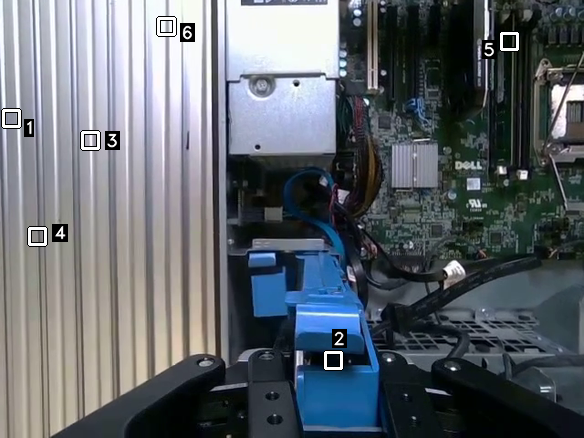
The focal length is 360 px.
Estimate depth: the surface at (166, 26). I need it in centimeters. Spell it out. thirty-seven centimetres
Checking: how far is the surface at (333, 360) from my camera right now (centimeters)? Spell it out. eleven centimetres
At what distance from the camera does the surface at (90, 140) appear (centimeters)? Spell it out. thirty-eight centimetres
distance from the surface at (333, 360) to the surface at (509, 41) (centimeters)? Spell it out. thirty-five centimetres
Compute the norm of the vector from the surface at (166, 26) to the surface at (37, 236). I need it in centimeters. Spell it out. twenty-six centimetres
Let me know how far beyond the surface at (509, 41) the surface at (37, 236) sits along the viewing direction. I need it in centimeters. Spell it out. six centimetres
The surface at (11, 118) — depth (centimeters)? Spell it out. thirty-eight centimetres
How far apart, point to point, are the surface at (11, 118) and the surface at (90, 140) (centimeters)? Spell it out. nine centimetres
